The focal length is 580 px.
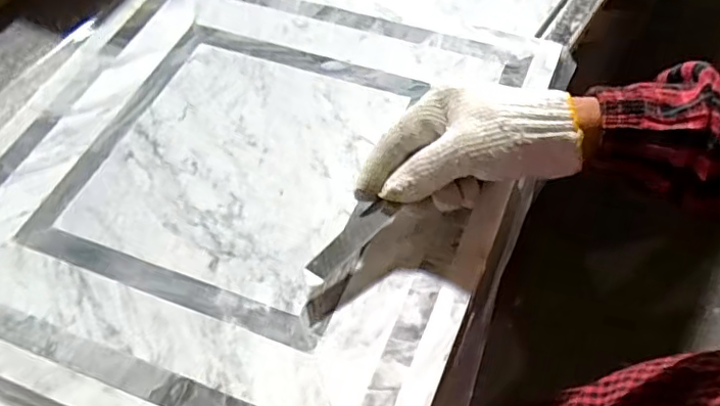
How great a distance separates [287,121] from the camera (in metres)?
0.47

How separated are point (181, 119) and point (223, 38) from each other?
0.09 metres

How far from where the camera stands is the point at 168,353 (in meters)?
0.38

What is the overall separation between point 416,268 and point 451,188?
0.06 m

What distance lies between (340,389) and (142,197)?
8.28 inches

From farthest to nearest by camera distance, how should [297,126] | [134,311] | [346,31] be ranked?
[346,31] > [297,126] > [134,311]

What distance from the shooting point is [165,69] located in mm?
525

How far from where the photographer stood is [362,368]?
35.8 centimetres

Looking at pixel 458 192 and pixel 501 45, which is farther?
pixel 501 45

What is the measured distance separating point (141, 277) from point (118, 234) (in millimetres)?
42

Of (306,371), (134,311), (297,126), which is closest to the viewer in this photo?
(306,371)

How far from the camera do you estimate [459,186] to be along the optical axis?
37.6cm

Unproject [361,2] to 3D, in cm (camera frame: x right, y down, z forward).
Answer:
(0.4, -18.4, 55.0)

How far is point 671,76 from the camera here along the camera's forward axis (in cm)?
35.8

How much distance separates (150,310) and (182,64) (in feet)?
0.74

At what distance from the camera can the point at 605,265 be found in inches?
46.34

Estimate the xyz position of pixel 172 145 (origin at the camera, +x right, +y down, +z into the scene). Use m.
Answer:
(-0.143, -0.044, 0.477)

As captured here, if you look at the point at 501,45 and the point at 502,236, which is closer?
the point at 502,236

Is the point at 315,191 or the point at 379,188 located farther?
the point at 315,191

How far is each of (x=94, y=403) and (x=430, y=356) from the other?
20.5 centimetres

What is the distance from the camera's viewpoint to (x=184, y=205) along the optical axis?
0.44 meters

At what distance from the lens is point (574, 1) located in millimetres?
540

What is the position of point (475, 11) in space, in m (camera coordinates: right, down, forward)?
(0.107, -0.173, 0.529)
